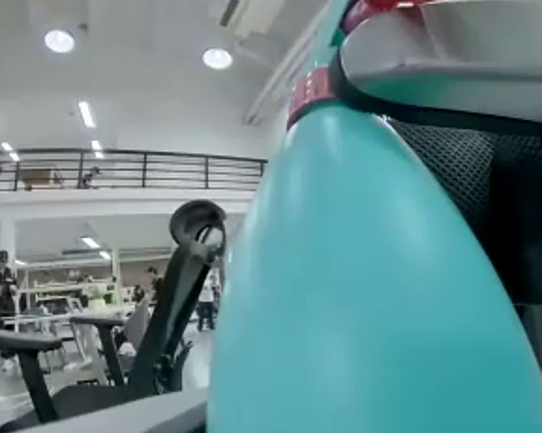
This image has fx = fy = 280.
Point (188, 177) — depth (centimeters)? 641 cm
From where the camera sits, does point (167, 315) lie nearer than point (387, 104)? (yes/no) no
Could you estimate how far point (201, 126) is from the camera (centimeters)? 654 cm
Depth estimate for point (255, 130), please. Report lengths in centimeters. 714 cm
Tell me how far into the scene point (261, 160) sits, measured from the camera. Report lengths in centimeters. 709 cm
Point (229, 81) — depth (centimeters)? 669 cm
